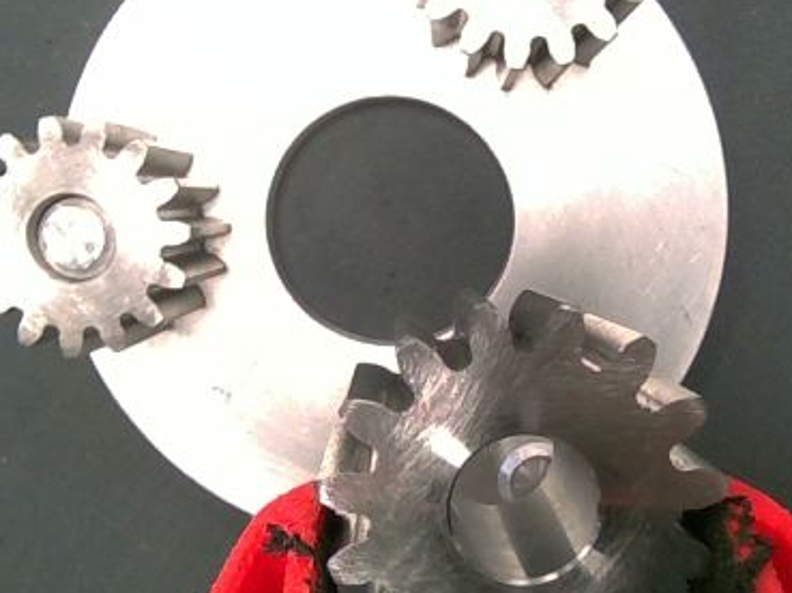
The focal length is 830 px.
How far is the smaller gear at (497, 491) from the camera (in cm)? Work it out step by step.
Actual size ≈ 3.9 cm
Opposite edges: (336, 434), (702, 564)
Size in pixels = √((702 - 336)² + (564 - 434)²) = 388 px
Depth = focal length · actual size / size in pixels = 830 · 3.9 / 388 = 8.3 cm
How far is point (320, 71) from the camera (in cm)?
16.2
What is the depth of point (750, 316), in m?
0.176
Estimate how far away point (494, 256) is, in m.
0.172
